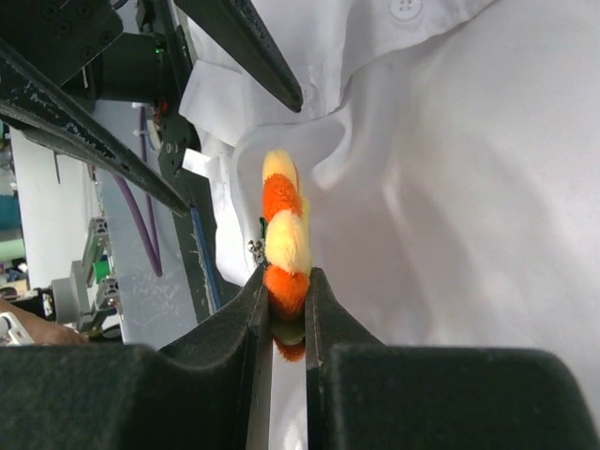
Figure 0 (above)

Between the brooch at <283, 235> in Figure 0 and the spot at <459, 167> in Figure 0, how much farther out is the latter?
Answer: 3.7 cm
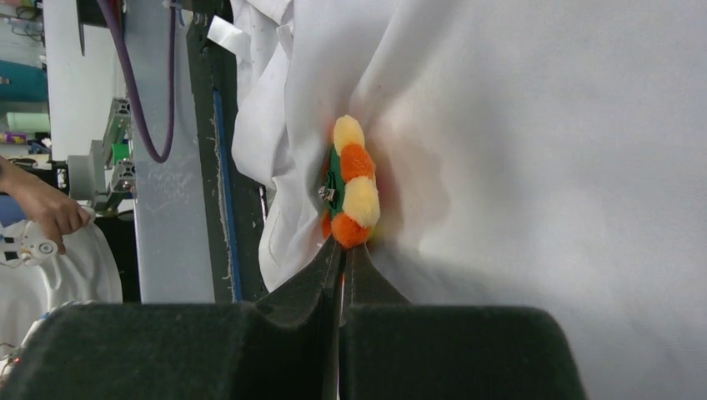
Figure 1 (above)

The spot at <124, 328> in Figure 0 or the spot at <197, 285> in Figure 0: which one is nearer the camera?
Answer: The spot at <197, 285> in Figure 0
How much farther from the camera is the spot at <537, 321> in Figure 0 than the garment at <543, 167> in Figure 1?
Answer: 2.5 cm
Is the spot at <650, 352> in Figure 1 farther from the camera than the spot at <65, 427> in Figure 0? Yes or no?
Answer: Yes
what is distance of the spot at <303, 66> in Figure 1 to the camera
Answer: 14.9 cm
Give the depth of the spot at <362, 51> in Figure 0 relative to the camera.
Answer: 17.2 cm
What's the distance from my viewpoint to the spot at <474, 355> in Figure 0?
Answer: 3.2 cm
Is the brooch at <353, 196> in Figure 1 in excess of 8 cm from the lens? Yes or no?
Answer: Yes
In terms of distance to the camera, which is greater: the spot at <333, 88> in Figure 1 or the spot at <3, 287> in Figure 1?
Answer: The spot at <3, 287> in Figure 1
